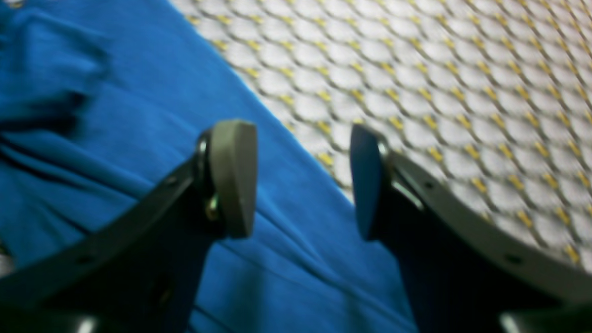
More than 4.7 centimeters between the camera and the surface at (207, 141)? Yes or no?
yes
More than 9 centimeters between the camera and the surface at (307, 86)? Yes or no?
yes
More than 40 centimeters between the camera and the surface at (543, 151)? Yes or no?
no
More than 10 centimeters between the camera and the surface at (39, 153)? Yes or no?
yes
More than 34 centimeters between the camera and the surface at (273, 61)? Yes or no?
no
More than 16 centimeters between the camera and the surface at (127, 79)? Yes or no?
yes
